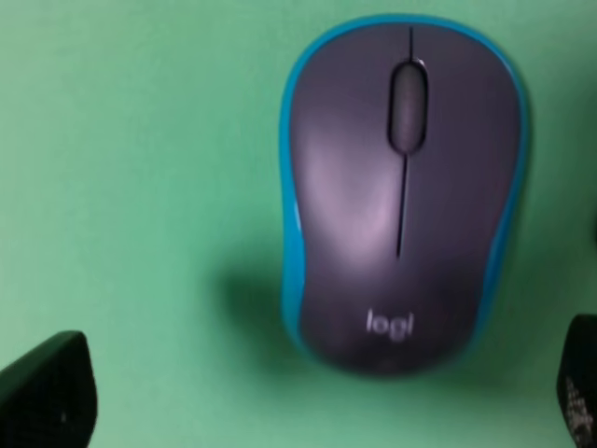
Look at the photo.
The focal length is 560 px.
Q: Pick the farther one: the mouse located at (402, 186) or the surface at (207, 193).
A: the surface at (207, 193)
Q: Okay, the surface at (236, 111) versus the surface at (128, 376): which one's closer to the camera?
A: the surface at (128, 376)
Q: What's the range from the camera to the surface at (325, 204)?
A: 12.8cm
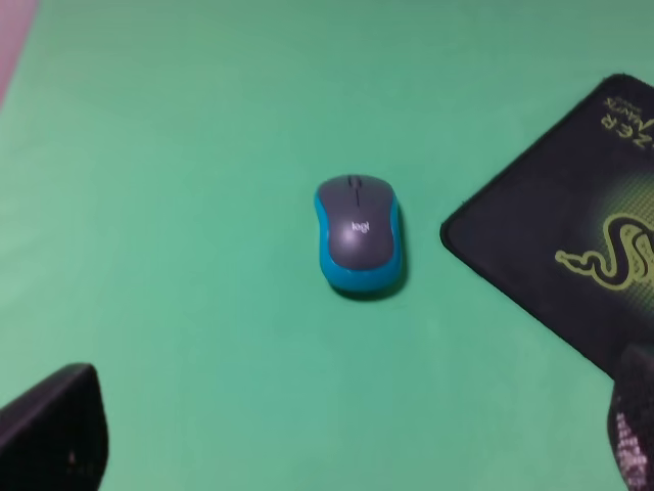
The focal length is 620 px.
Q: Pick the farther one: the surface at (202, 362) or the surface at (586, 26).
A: the surface at (586, 26)
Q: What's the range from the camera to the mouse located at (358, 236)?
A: 40.3cm
